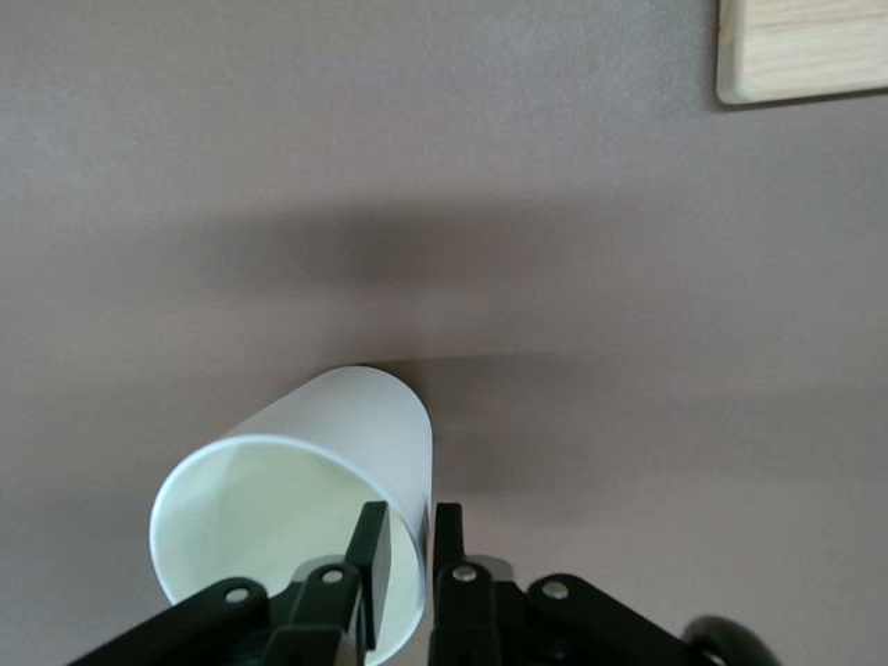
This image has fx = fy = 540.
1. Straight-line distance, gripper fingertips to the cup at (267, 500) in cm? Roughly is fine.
6 cm
